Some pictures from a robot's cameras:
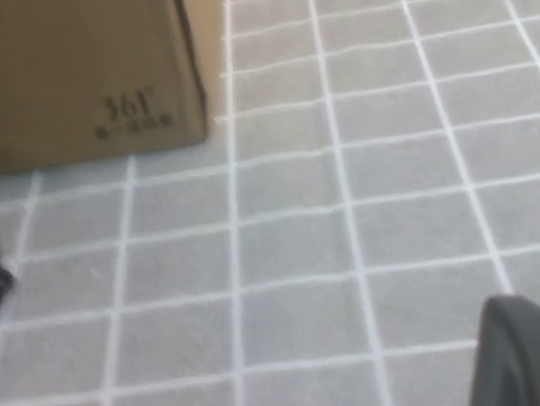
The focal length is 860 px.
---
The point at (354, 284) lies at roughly 32.5 centimetres from the camera.
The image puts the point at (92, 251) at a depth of 36.5 centimetres.
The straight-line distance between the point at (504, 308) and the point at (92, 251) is 27.6 centimetres.
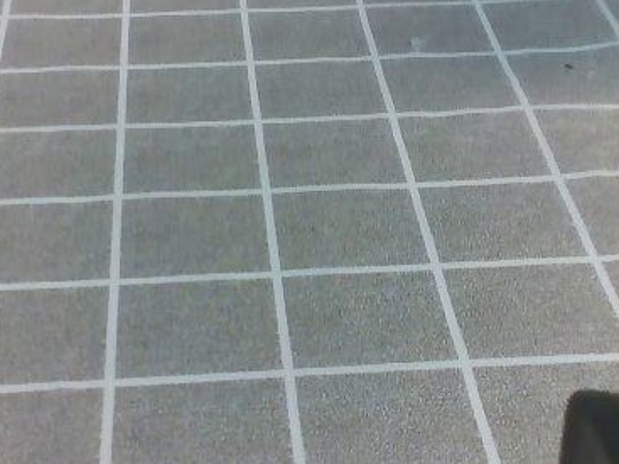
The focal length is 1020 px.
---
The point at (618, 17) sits 42.0 centimetres from the camera.
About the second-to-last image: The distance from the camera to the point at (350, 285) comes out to 32.5 centimetres.
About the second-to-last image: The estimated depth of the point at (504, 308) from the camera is 11.0 centimetres.
